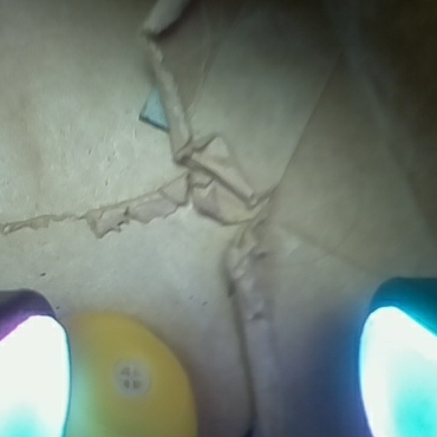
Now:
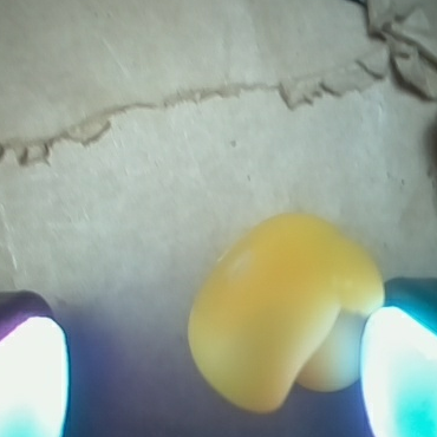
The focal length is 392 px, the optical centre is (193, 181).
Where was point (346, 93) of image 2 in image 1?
[152, 220]
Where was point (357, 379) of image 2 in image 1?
out of view
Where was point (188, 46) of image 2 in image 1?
[0, 178]
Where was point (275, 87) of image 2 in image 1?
[84, 217]
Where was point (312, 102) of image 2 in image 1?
[119, 229]
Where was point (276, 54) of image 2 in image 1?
[86, 185]
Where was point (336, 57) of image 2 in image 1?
[142, 185]
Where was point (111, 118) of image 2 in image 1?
out of view
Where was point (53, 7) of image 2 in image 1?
out of view
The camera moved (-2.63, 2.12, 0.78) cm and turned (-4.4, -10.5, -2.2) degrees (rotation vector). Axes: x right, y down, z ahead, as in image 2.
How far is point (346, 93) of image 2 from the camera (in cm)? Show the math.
Same point in image 1: (152, 220)
Lens distortion: small
With the camera's turn undone = (152, 220) rotated by (4.4, 10.5, 2.2) degrees = (223, 189)
Parallax in x = 223 - 346 = -123 px
Pixels from centre = 223 - 193 = 30 px
Depth = (focal length · move right - pixels from centre · move ahead) / parallax = (392 · (-2.63) - 30 · 0.78) / (-123) = (-1030.96 - 23.4) / (-123) = -1054.36 / (-123) = 8.6 cm
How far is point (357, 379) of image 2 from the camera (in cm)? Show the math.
Same point in image 1: out of view, so can't triangulate
Depth ≈ 7.4 cm
